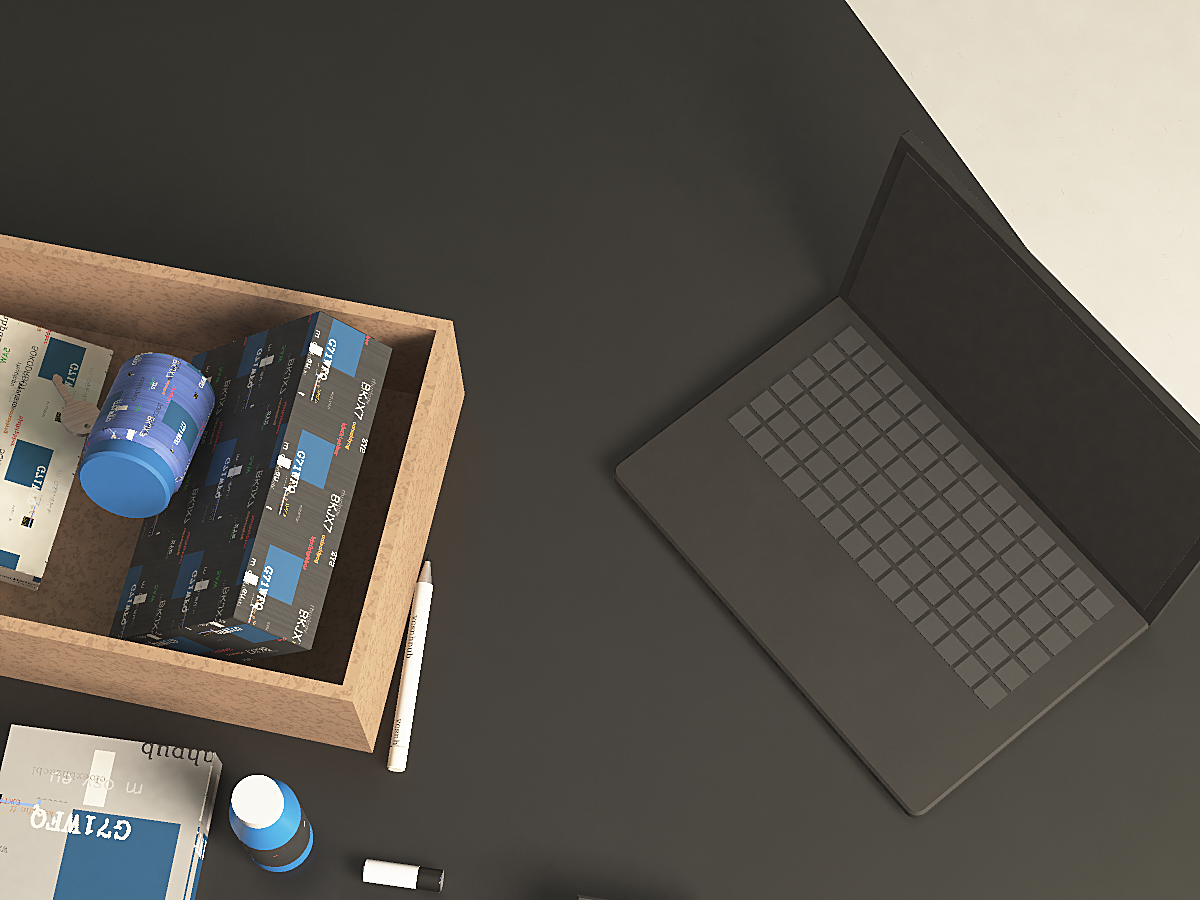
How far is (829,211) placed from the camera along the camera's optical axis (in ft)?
5.846

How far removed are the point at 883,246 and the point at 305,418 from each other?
40.1 cm

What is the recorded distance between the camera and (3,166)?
1806 mm

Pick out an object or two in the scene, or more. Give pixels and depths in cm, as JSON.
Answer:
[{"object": "marker", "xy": [411, 670], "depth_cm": 164.9}, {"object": "laptop", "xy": [933, 491], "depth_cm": 168.9}]

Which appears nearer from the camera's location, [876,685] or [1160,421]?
[1160,421]

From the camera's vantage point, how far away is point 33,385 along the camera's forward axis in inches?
66.31

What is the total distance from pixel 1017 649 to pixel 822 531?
0.150 meters

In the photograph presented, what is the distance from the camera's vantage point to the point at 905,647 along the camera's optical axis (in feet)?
5.409

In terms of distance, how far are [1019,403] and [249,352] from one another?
0.502m

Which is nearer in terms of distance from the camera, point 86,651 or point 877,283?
point 86,651

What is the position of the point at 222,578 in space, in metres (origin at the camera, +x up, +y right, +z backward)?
(-0.079, -0.231, -1.540)

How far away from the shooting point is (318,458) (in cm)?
156.6

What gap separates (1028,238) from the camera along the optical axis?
8.804 ft

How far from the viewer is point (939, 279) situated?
1631mm

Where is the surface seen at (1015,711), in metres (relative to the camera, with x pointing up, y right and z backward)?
(-0.170, 0.269, -1.631)

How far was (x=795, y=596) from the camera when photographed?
1.663 meters

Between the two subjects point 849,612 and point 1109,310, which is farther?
point 1109,310

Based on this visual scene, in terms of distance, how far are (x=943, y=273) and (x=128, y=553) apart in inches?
22.56
